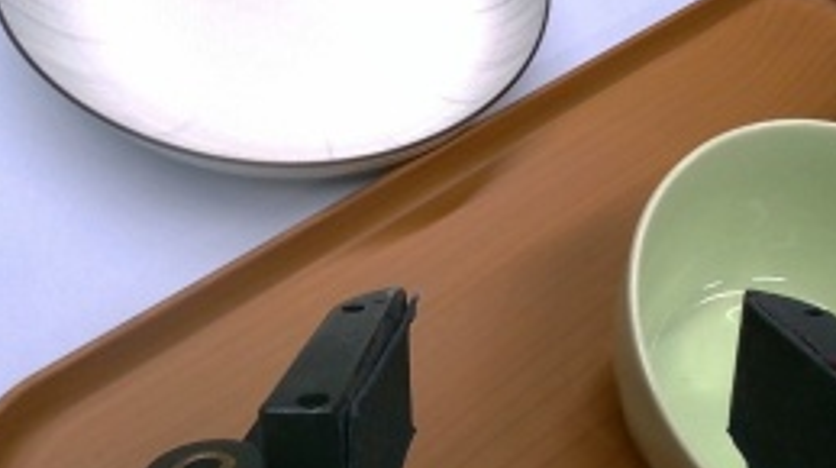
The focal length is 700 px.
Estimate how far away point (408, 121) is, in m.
0.244
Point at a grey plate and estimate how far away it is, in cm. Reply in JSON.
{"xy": [292, 46], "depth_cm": 25.1}
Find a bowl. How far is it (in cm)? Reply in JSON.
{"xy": [805, 211], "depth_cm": 21.2}
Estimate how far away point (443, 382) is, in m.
0.209
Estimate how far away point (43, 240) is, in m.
0.209
